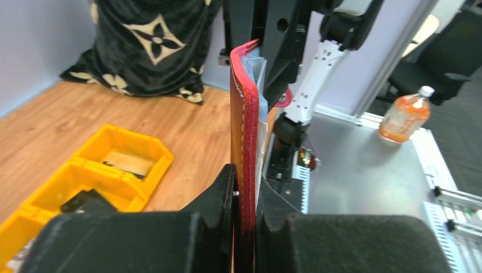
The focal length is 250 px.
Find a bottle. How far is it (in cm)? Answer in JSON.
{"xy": [407, 115], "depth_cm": 76.7}
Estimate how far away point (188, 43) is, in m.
0.708
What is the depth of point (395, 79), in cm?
216.5
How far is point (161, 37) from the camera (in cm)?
65.8
